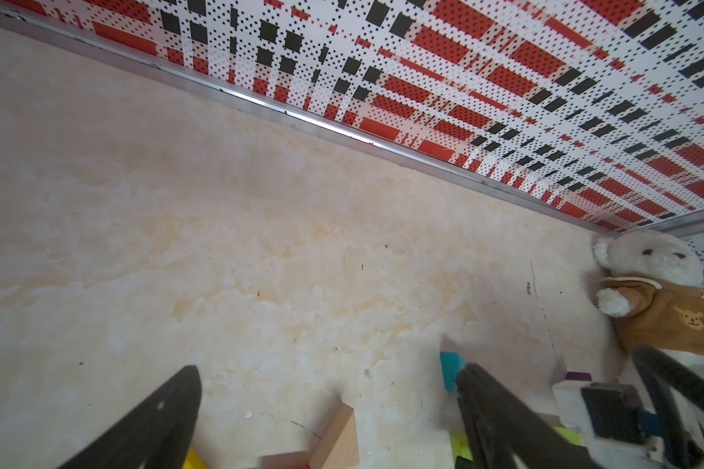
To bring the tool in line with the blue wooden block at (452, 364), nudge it right.
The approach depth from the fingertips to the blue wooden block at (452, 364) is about 15 cm.
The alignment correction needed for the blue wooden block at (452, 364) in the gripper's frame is 14 cm to the right and 19 cm down.
